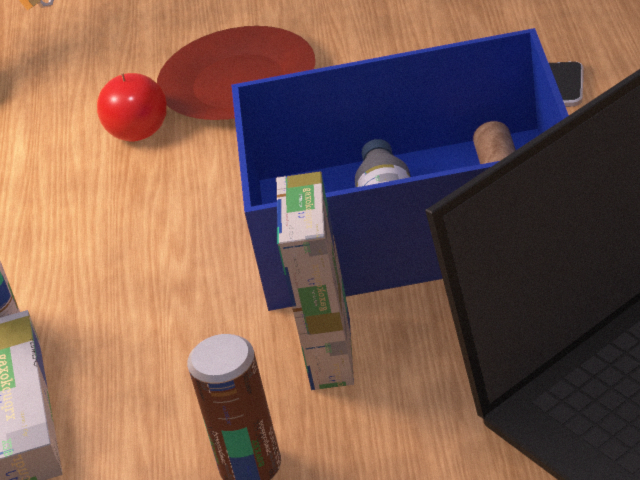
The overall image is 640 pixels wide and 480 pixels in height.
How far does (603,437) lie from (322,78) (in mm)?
471

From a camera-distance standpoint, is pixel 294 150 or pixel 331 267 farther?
pixel 294 150

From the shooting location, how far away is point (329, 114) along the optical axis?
60.78 inches

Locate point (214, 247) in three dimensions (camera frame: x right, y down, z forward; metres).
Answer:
(-0.103, 0.007, 1.523)

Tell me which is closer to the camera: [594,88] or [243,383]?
[243,383]

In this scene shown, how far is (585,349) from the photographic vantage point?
52.19 inches

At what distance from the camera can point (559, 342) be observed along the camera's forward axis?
1.31 m

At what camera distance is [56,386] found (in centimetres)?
140.9

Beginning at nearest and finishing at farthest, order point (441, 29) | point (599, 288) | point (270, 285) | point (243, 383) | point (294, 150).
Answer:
point (243, 383) < point (599, 288) < point (270, 285) < point (294, 150) < point (441, 29)

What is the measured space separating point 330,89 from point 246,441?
424 millimetres

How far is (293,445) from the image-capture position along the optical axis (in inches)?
51.59

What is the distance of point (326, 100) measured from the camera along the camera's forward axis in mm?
1533

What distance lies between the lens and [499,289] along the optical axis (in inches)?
49.07

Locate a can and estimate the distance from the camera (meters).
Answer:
(234, 408), 1.215 meters

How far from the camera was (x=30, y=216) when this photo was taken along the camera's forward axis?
63.22 inches

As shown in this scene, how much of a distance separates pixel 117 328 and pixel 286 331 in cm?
16.3

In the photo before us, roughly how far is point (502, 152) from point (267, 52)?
371 millimetres

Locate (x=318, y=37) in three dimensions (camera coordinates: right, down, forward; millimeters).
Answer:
(-2, -231, 1776)
